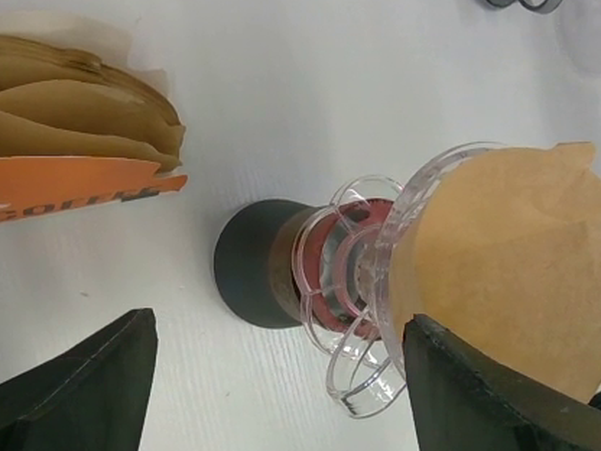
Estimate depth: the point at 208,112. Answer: 0.386 m
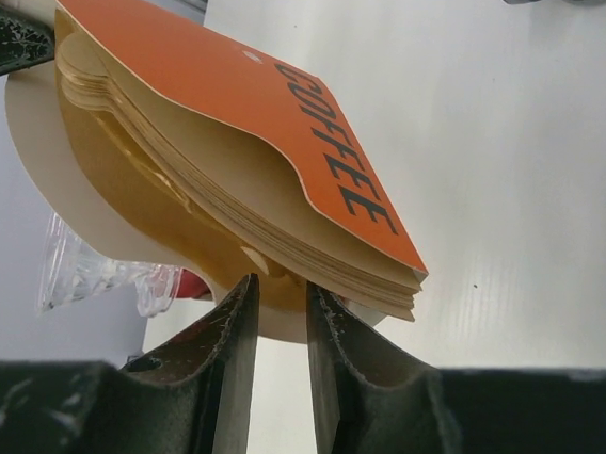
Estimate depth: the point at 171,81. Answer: 0.114 m
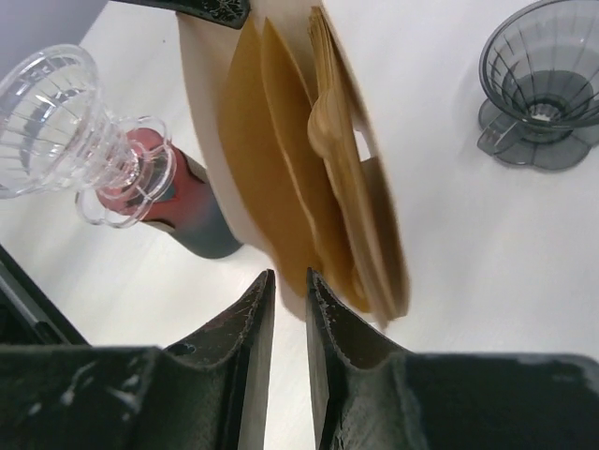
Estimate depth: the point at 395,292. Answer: 0.184 m
